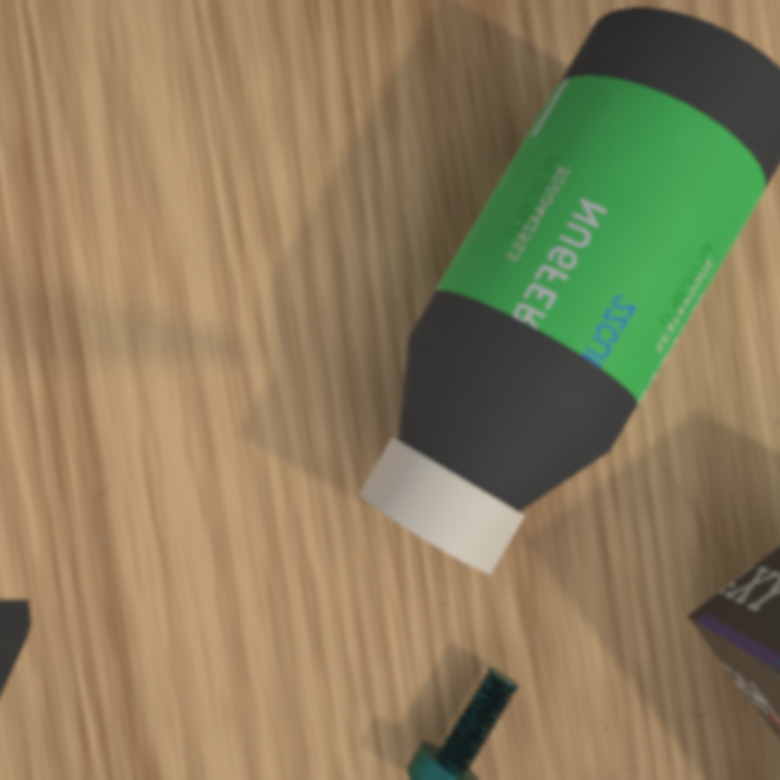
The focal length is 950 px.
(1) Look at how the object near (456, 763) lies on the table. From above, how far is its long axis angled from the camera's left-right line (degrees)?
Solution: 58
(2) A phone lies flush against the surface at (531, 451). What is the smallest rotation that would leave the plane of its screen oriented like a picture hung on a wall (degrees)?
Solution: 58
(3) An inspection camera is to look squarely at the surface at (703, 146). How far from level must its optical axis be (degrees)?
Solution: 80
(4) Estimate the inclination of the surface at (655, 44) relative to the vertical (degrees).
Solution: 57
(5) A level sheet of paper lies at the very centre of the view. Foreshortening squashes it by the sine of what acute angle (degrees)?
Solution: 86
